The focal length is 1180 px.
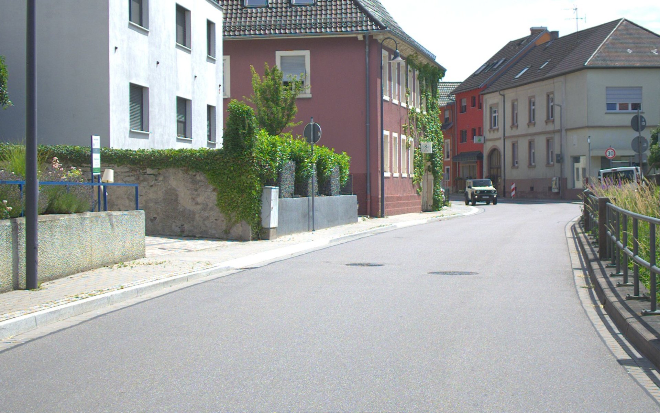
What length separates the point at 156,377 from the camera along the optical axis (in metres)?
8.98

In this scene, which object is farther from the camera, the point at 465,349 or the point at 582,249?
the point at 582,249

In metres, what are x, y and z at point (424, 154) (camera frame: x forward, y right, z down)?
(54.97, 4.50, -2.25)

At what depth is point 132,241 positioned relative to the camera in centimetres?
1948

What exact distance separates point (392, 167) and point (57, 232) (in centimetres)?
3179

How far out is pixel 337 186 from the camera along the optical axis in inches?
1504

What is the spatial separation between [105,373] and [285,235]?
19.7 meters

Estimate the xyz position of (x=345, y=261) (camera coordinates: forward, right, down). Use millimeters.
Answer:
(21178, 324, 1058)

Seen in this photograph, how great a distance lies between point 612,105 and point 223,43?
4300 centimetres

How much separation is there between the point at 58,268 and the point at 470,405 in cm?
891

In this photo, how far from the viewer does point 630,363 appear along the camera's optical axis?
9964 millimetres

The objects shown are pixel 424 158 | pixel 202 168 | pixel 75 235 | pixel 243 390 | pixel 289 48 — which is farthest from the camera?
pixel 424 158

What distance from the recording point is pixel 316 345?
1080cm

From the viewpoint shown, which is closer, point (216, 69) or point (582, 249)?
point (582, 249)

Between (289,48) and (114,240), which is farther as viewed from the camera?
(289,48)

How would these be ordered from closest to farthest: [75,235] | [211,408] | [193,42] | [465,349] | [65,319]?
1. [211,408]
2. [465,349]
3. [65,319]
4. [75,235]
5. [193,42]

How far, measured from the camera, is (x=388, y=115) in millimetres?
46777

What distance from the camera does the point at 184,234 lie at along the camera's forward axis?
27.5 meters

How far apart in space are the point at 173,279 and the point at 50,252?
1896mm

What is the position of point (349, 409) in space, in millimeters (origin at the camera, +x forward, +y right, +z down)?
(7748, 144, 1352)

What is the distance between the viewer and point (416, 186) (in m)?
52.8

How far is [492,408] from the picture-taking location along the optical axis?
790 cm

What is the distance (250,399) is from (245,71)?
3941 cm
